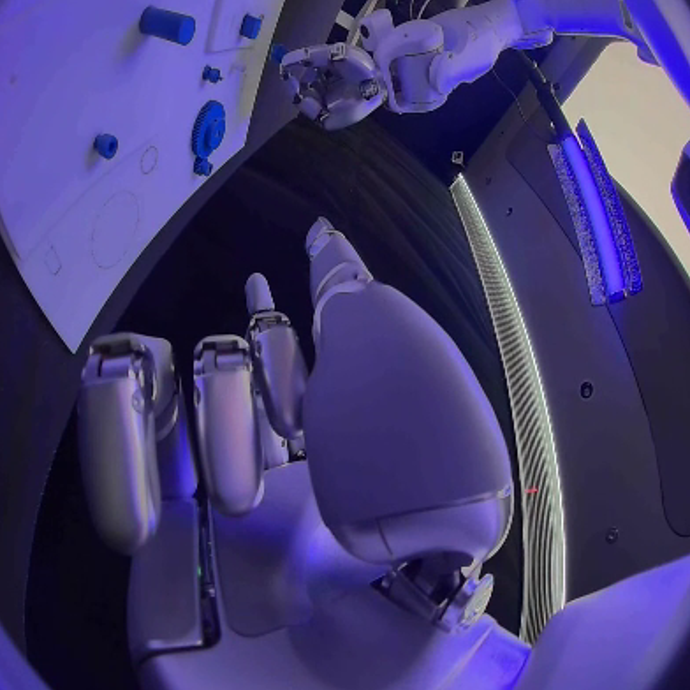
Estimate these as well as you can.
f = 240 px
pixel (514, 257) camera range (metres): 1.639
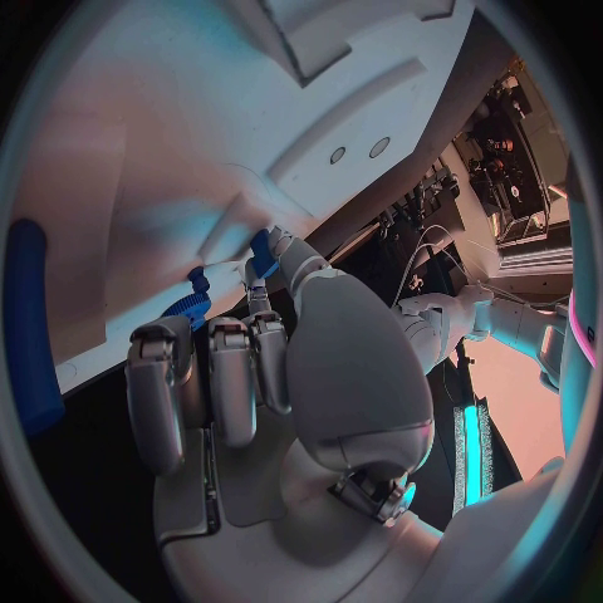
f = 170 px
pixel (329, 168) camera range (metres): 0.105
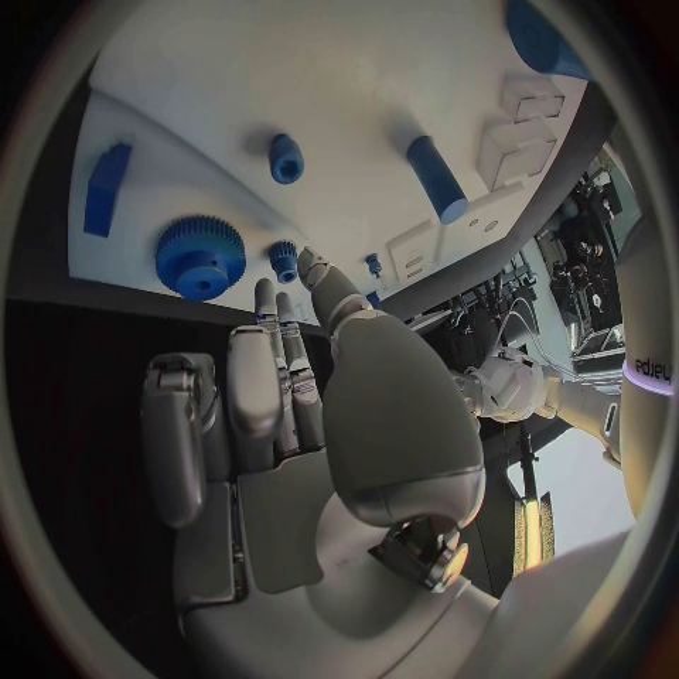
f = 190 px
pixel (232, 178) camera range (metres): 0.075
